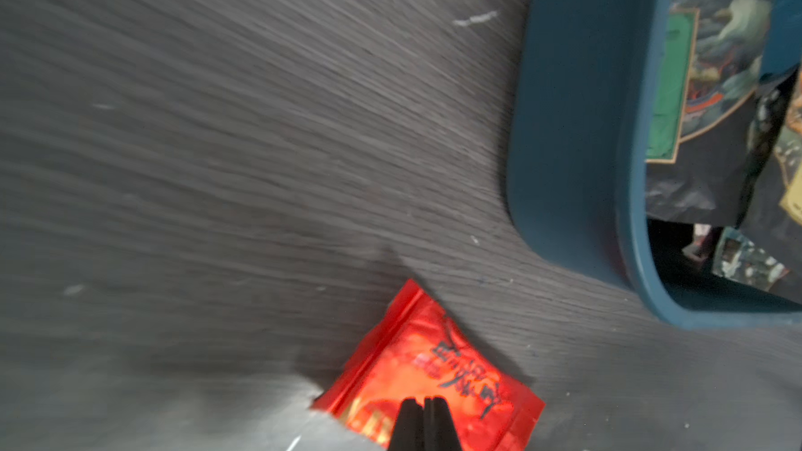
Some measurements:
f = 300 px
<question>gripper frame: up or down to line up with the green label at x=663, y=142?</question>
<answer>up</answer>
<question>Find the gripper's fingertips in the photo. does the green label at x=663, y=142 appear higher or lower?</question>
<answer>higher</answer>
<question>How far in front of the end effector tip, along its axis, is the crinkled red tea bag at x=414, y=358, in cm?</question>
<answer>2.3</answer>
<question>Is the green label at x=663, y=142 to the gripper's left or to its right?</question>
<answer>right</answer>
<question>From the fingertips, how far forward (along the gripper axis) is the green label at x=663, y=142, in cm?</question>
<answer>5.5</answer>
